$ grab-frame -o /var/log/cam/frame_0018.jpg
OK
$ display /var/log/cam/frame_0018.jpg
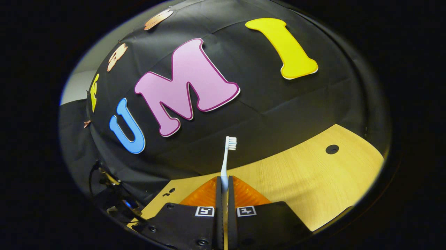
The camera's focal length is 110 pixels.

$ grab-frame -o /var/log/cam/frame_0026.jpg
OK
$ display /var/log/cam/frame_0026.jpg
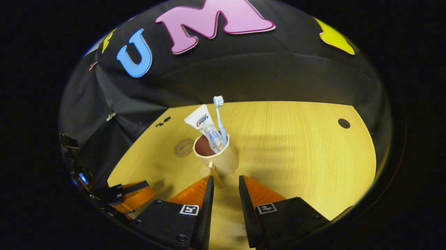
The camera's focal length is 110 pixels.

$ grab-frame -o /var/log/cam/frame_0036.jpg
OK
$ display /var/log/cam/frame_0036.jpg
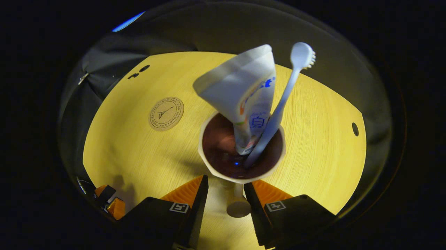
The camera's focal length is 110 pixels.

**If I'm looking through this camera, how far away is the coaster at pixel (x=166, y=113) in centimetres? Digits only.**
22.1

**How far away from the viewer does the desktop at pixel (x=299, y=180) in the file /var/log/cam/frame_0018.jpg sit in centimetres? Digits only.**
23.9

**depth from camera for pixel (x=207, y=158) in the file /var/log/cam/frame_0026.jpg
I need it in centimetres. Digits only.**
18.7

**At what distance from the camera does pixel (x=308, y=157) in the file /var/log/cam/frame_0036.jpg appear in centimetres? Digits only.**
16.2

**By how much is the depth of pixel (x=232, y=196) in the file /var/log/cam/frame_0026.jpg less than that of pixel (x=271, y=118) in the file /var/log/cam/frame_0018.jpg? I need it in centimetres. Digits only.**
15.0

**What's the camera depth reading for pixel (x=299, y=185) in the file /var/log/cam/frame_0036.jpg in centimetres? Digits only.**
14.2

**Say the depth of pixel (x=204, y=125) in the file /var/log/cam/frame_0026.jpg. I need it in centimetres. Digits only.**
20.5

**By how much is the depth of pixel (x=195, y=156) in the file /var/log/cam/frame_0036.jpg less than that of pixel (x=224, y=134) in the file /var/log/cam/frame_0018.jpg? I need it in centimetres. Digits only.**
21.3

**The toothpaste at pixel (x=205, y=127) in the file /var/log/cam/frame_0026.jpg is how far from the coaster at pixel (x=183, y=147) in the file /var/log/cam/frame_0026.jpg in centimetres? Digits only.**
21.8

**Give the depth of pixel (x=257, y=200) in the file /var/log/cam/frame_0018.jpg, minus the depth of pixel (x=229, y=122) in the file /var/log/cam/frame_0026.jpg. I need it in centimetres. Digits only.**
-32.8

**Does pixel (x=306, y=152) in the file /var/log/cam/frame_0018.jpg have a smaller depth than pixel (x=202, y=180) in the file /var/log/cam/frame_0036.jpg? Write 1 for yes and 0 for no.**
0

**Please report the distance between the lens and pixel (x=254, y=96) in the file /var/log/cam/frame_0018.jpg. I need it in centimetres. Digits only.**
31.9

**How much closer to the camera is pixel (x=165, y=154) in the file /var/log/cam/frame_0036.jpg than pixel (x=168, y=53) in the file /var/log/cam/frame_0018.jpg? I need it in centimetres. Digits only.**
9.4

